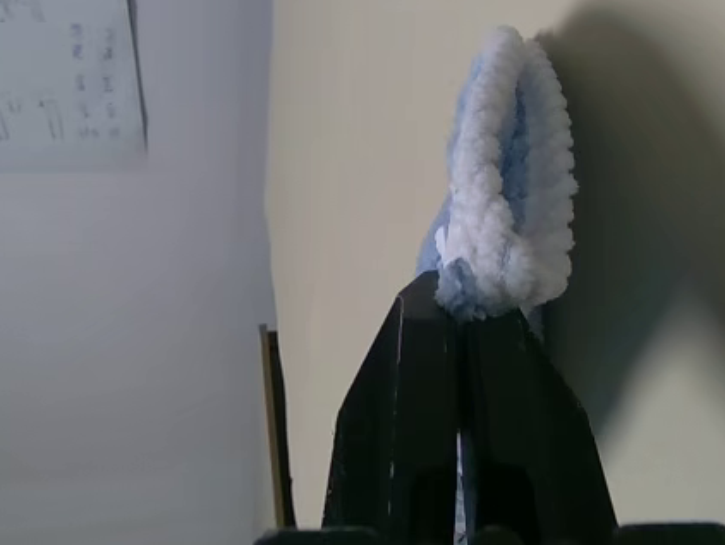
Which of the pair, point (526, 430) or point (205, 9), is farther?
point (205, 9)

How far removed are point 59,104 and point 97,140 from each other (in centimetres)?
9.5

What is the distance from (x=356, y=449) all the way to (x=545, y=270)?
4.6 centimetres

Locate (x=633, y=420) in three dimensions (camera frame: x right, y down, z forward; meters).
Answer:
(0.057, 0.031, 0.143)

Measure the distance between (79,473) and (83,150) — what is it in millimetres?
1015

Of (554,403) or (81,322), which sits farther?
(81,322)

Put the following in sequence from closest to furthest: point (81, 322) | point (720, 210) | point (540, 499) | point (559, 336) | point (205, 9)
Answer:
point (540, 499)
point (720, 210)
point (559, 336)
point (205, 9)
point (81, 322)

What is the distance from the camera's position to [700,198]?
0.394 ft

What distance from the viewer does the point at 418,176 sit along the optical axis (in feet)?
0.944

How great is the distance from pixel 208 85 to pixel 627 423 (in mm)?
1220

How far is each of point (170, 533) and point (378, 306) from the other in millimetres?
1937

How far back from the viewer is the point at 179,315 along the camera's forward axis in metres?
1.636

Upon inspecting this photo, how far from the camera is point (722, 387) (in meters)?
0.117

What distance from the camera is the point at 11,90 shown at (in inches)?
48.26

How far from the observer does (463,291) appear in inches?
4.35

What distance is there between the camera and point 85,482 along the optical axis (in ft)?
6.276

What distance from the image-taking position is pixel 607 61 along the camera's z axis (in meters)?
0.146

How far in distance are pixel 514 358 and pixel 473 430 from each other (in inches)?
0.60

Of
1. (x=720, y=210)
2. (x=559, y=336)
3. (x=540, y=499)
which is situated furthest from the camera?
(x=559, y=336)

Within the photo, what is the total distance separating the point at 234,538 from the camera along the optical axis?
2123mm

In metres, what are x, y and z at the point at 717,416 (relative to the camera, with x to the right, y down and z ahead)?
(0.063, 0.026, 0.119)

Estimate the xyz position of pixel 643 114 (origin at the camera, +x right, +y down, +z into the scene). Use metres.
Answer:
(0.057, -0.032, 0.135)

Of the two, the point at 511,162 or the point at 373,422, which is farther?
the point at 511,162
